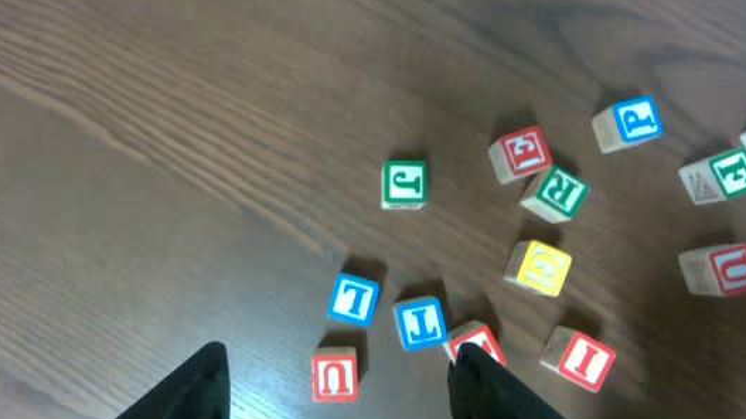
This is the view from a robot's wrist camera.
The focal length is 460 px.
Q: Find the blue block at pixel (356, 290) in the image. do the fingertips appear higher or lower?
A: The fingertips are lower in the image.
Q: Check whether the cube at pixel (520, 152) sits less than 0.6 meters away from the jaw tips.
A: Yes
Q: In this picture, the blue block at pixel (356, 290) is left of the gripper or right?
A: That's right.
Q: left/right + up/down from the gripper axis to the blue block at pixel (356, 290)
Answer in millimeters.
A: Move 14 millimeters right and 118 millimeters down.
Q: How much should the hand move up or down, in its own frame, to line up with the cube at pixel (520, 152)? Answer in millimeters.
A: You'd move 35 millimeters down.
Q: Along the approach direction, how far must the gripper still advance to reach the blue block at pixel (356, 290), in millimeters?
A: Looks like 188 millimeters.
